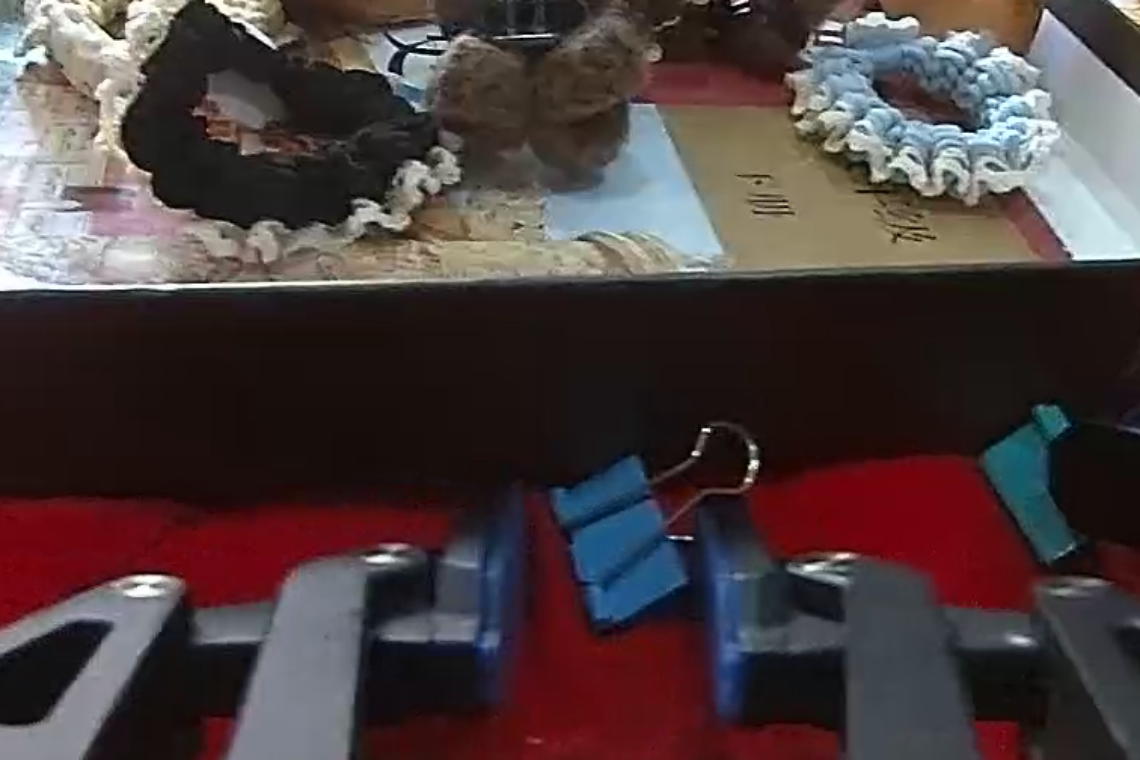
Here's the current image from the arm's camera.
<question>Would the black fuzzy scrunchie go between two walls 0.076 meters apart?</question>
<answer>yes</answer>
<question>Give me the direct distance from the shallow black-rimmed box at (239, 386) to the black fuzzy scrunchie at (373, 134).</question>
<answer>approximately 0.073 meters</answer>
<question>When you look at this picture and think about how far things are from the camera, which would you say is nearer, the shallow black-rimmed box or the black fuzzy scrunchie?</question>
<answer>the shallow black-rimmed box</answer>
